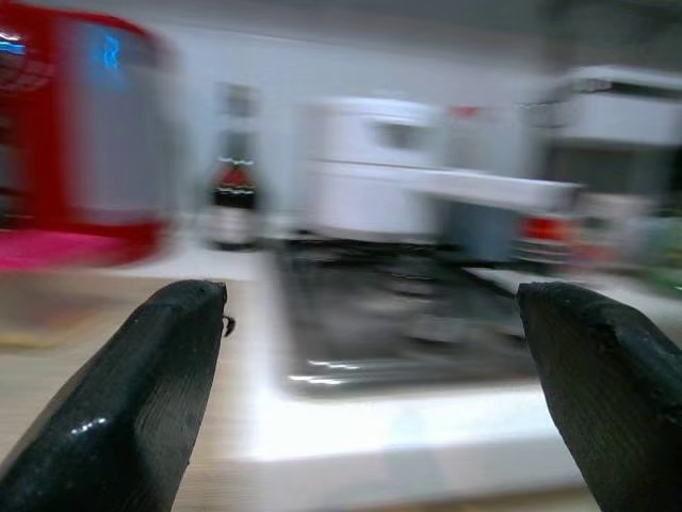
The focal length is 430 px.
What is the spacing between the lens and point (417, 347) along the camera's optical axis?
0.294 m

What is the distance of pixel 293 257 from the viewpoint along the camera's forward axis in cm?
55.2

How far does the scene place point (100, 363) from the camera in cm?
6.2

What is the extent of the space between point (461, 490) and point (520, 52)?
2.711ft

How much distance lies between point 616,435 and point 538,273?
2.068 ft

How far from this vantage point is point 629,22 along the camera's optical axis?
2.760 feet

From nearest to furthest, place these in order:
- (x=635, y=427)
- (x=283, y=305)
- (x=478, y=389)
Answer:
(x=635, y=427)
(x=478, y=389)
(x=283, y=305)

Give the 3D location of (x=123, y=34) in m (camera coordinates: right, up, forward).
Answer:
(-0.241, 0.238, 0.471)

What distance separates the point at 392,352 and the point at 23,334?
23.8 centimetres

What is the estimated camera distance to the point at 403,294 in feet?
1.368

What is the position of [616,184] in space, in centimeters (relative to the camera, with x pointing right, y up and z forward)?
(54.7, 13.4, 85.3)

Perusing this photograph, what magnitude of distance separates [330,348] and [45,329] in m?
0.189

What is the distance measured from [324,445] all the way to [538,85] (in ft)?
2.776

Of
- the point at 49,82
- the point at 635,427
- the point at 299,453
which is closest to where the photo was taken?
the point at 635,427

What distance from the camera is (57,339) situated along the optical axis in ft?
0.939

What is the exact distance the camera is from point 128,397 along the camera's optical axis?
0.058m

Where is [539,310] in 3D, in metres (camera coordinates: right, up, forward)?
(0.043, -0.013, 0.092)

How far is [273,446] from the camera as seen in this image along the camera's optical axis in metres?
0.204

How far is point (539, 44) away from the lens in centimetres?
82.3

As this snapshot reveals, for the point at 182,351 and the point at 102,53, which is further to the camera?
the point at 102,53

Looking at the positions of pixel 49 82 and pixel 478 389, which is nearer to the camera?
pixel 478 389

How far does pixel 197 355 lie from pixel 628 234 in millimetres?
868
